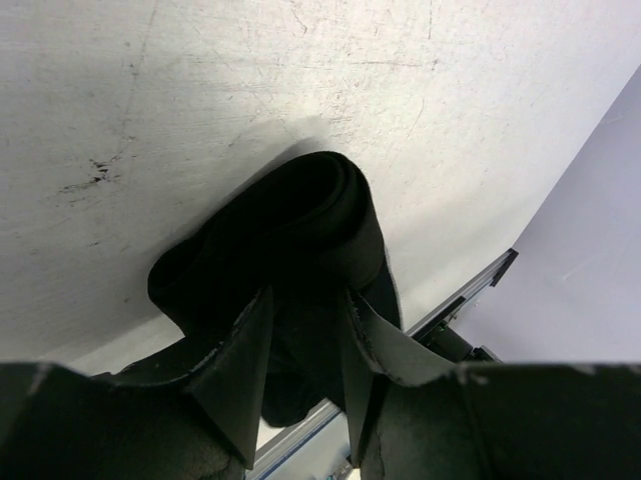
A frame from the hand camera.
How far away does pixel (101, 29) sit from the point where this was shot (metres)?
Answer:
around 0.074 metres
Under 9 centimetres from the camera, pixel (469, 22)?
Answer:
no
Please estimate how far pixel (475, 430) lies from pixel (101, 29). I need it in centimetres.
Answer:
around 8.9 centimetres
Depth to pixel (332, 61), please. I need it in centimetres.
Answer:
around 12.2 centimetres
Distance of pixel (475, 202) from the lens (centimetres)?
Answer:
around 34.9 centimetres
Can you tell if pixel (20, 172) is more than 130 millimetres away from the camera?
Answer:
no
